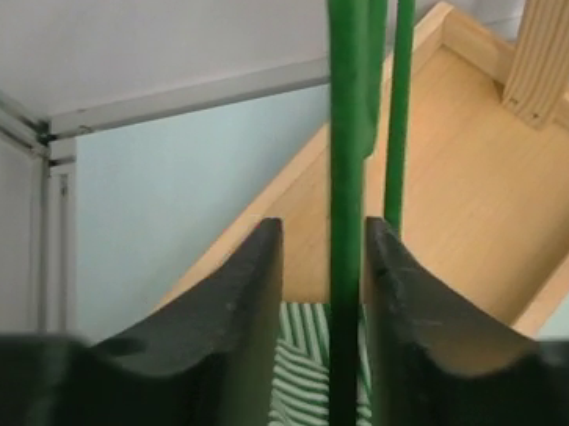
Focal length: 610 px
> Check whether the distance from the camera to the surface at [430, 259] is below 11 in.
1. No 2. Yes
1
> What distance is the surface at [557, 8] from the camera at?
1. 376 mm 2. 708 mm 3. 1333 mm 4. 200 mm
1
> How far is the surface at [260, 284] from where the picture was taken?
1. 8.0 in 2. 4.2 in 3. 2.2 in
2
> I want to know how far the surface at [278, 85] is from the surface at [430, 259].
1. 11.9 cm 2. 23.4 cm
2
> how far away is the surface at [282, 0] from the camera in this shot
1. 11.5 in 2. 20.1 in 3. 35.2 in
2
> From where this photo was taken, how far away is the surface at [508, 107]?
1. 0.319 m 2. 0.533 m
2
